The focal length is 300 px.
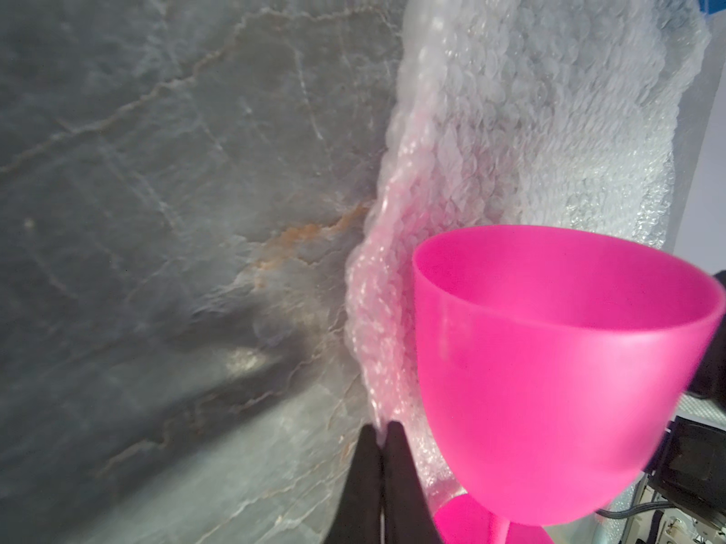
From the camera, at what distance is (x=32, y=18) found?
5.6 cm

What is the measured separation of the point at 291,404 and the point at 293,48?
4.06 inches

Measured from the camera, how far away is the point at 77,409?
73 millimetres

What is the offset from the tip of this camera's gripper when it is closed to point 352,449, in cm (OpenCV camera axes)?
(-0.8, 2.2, 3.6)

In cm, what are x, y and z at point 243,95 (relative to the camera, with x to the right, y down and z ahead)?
(-3.0, -4.2, 7.8)

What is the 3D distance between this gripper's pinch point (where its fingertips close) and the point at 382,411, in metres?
0.037

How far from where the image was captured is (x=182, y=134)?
0.237 feet

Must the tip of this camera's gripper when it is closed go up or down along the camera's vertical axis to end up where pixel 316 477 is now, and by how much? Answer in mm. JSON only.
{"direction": "down", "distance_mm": 27}

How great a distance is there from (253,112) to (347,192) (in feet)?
0.114

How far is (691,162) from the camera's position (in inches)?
16.52

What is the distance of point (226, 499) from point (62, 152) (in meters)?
0.101

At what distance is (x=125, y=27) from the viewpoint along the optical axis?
0.206 ft

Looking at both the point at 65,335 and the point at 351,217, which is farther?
the point at 351,217

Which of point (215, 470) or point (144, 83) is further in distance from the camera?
point (215, 470)

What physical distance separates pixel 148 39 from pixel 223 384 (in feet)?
0.268

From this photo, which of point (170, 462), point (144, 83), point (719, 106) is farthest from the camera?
point (719, 106)

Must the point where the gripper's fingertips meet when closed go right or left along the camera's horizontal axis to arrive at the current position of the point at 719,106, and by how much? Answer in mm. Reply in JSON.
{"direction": "right", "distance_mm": 516}

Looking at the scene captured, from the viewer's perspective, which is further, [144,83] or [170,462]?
[170,462]

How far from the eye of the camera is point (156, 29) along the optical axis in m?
0.065

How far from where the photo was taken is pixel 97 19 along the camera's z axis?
0.060 metres

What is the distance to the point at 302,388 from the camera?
10.9cm

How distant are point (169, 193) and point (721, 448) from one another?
0.488 metres

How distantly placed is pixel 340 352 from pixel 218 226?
0.198 feet

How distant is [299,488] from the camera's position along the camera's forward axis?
119 millimetres

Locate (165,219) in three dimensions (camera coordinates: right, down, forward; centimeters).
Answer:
(-4.7, -1.2, 7.4)

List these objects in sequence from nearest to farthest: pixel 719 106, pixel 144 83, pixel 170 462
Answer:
1. pixel 144 83
2. pixel 170 462
3. pixel 719 106

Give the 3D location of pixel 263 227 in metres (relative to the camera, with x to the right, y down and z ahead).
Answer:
(-0.028, -0.012, 0.088)
